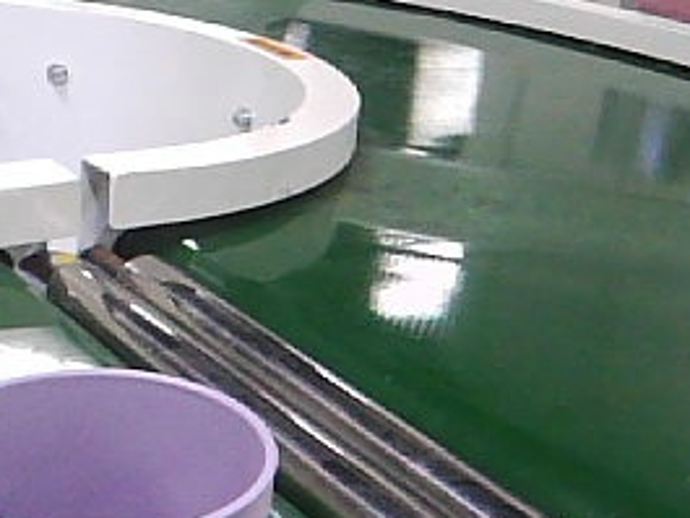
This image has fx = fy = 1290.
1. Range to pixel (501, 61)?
Approx. 130.4 cm.
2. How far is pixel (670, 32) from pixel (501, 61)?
Approx. 20.0 cm.
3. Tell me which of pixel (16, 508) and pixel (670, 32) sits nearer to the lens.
Pixel (16, 508).
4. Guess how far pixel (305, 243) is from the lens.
Approx. 73.1 cm.
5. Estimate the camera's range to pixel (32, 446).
Approx. 30.6 cm.
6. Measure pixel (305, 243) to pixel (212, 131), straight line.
Approx. 37.8 cm.
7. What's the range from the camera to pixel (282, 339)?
Approx. 60.1 cm.
